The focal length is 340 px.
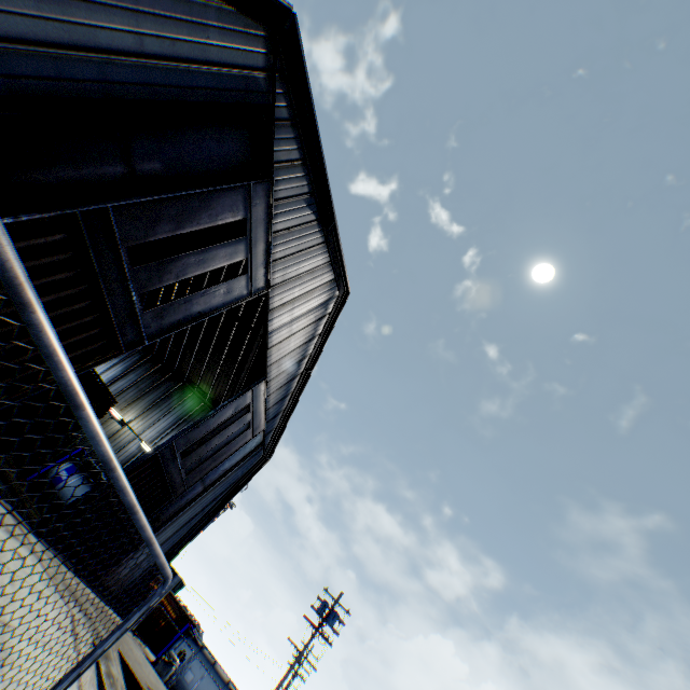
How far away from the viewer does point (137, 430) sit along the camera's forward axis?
83.4 ft

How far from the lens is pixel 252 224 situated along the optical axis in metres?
12.5

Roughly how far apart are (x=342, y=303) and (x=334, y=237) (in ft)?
16.2

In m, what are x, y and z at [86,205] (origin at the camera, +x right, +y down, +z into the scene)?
(-6.15, -3.32, 8.21)

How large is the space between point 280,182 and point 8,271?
13.1 m

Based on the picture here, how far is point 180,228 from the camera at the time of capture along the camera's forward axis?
1036 cm

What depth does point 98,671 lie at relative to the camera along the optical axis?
9789 millimetres

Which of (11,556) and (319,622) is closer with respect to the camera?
(11,556)

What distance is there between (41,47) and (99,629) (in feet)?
52.1

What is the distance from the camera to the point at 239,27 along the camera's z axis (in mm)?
8984

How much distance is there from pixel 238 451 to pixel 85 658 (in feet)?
62.8

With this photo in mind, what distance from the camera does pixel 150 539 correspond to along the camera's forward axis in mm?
2424

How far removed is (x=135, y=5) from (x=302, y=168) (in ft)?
21.7

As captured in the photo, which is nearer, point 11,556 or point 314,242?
point 11,556

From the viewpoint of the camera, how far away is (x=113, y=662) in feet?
36.6

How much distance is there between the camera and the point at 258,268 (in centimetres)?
1388

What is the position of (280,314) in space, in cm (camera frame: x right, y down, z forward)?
(-316, -152, 1702)

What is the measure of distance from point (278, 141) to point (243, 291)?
554cm

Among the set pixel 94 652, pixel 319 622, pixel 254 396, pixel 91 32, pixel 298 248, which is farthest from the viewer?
pixel 319 622

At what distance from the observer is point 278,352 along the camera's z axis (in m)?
18.7

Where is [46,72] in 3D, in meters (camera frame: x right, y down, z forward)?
(-5.79, -5.29, 6.70)

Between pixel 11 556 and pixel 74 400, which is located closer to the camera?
pixel 74 400

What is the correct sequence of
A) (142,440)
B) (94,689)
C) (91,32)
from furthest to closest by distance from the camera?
(142,440)
(94,689)
(91,32)
